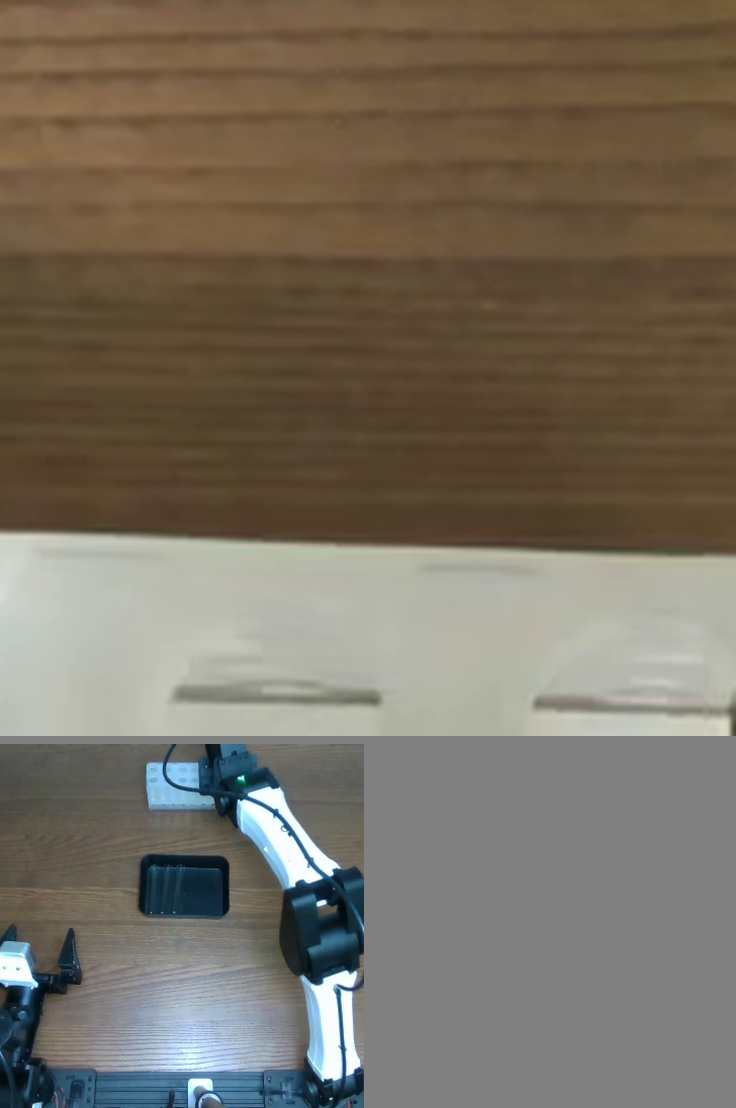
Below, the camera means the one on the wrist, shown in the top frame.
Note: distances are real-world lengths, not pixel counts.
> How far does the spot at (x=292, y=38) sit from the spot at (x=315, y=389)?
6.1 cm.
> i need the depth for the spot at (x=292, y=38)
25.3 cm.
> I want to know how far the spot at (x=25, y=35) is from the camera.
25.8 cm.
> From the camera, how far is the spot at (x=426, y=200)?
24.1 cm.
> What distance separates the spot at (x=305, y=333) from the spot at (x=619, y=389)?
4.8 cm.
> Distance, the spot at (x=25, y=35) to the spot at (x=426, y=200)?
7.1 cm.
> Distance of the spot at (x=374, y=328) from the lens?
23.4 cm.
